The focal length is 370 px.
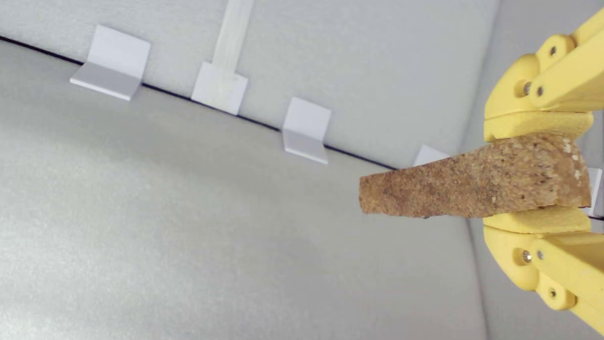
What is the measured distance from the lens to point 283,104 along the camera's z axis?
1.974 ft

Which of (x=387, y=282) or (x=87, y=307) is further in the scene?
(x=387, y=282)

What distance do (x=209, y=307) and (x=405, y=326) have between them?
0.233 metres

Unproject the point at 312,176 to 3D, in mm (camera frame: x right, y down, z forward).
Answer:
(16, 9, 541)

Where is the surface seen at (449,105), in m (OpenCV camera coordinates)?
(0.271, -0.119, 0.695)

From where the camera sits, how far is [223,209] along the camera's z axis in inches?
17.07

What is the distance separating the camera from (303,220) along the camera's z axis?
1.559ft

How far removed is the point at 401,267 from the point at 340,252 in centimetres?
9.4

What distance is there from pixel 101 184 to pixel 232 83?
258mm

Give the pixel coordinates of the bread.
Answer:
(470, 185)

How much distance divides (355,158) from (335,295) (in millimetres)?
279

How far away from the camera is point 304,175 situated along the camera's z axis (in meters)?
0.535

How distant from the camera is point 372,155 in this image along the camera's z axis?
657 mm

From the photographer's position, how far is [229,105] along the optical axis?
0.571 meters

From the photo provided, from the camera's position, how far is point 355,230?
0.504m

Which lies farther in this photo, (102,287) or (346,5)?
(346,5)

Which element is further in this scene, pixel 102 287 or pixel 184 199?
pixel 184 199

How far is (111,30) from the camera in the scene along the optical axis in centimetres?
50.2
